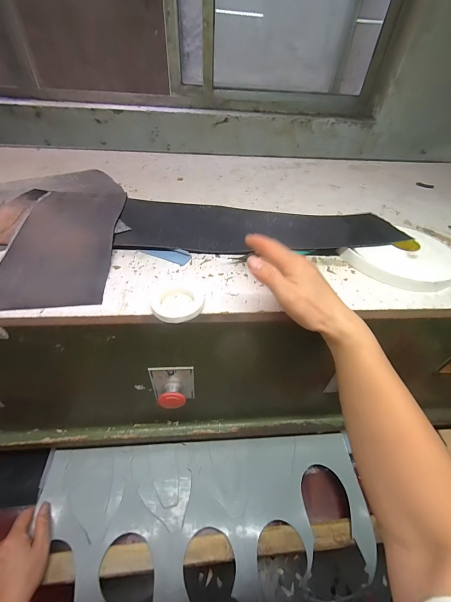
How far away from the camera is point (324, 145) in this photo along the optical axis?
1397 mm

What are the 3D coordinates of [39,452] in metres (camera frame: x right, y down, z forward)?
(-0.339, 0.276, 0.480)

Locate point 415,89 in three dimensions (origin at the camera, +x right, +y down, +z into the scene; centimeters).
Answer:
(92.8, -103.4, 127.6)

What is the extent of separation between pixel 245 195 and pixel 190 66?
122.4 cm

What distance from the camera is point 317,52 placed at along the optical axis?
4.117 feet

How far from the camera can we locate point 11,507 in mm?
441

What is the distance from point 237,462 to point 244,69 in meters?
1.701

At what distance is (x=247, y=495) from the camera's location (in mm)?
462

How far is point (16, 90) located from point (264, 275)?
1.895 metres

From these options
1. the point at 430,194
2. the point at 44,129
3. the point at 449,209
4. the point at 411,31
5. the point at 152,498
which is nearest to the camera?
the point at 152,498

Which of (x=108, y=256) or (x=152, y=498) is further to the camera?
(x=152, y=498)

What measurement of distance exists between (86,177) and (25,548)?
2.126ft

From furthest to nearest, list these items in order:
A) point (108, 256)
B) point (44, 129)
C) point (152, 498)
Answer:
point (44, 129) → point (152, 498) → point (108, 256)

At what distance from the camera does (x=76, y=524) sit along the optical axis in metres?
0.417

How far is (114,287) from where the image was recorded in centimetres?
33.1

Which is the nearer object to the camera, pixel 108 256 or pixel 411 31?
pixel 108 256

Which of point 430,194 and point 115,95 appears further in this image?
point 115,95

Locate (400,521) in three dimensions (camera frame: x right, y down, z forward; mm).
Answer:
(151, 189, 226)

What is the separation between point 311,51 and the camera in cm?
126.0

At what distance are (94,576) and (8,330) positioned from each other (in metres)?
0.390

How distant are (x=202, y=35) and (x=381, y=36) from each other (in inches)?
32.20

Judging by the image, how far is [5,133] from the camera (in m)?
1.347

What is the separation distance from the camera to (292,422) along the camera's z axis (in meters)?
0.490
